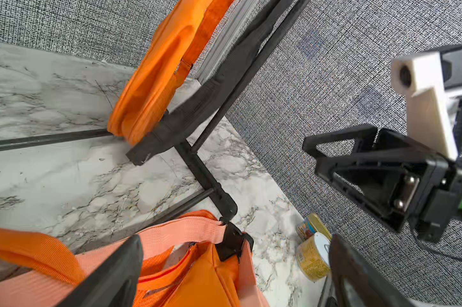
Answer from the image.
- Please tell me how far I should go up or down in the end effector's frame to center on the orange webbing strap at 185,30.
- Up: 0.065 m
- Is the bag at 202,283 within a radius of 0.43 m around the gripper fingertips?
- Yes
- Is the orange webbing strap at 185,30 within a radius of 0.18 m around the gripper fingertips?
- No
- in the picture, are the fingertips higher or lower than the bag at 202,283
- Higher
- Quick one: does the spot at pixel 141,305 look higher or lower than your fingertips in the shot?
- Lower
